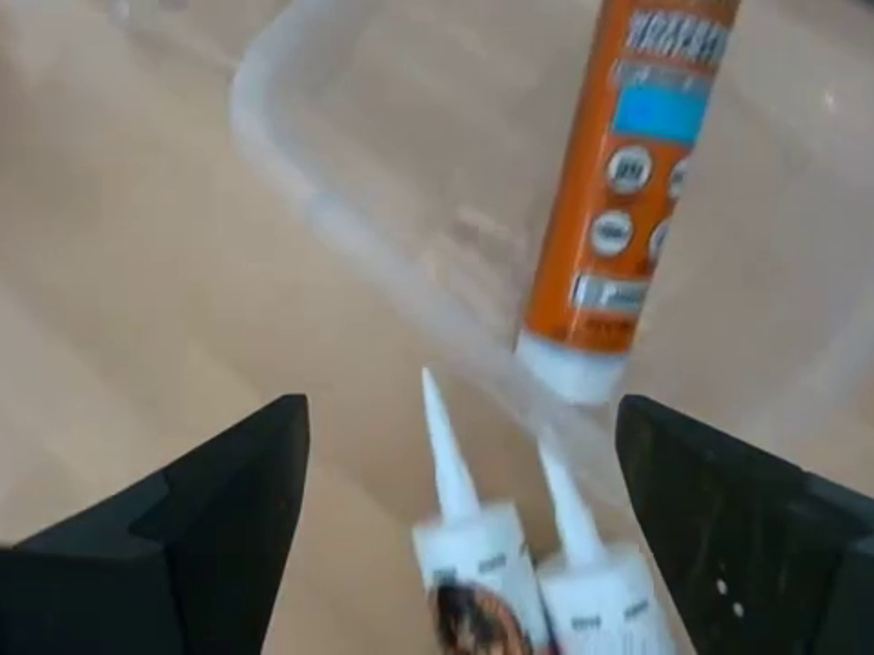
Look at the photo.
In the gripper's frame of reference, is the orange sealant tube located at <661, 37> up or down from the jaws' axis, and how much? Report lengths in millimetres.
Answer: 78mm up
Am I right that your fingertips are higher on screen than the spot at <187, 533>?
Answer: Yes
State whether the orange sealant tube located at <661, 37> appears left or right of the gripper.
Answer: Right
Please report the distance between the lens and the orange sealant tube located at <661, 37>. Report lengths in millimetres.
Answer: 208mm
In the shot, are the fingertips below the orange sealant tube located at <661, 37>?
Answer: Yes
